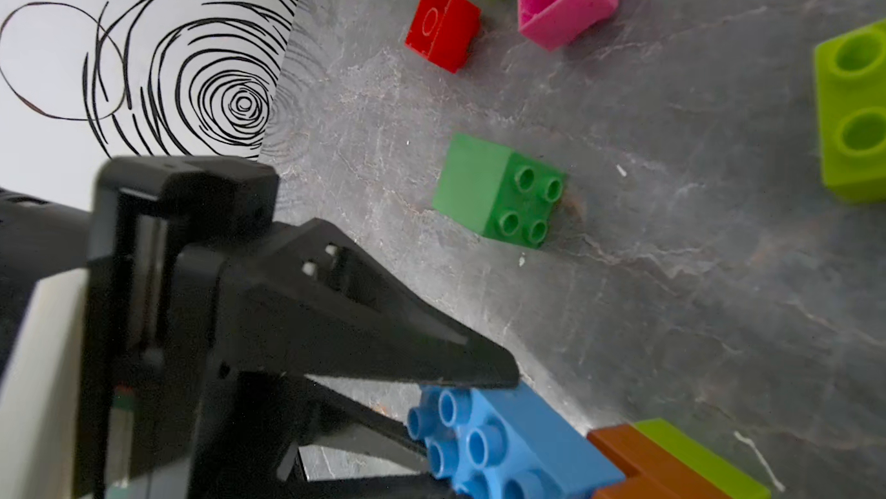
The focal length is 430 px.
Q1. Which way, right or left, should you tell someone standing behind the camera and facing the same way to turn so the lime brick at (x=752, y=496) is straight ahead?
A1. right

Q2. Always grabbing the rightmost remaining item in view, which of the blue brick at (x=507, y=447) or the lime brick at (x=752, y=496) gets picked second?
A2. the blue brick

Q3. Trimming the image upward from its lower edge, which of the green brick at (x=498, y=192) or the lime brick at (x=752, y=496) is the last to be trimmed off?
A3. the green brick

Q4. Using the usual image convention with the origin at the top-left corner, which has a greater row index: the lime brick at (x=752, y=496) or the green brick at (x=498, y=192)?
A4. the lime brick

